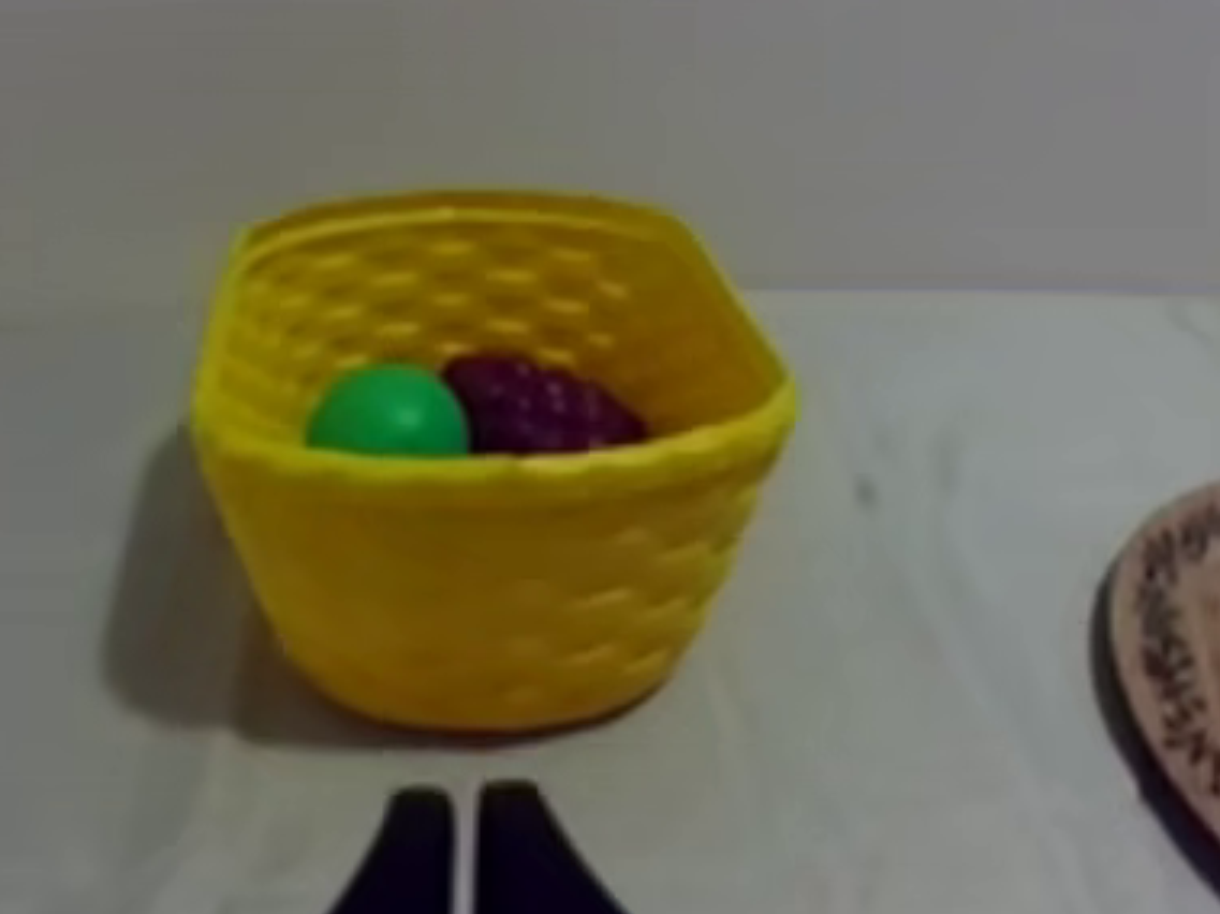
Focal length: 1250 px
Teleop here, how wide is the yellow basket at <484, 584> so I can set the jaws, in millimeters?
About 165 mm.
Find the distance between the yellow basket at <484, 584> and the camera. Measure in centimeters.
That's 35.7 cm.
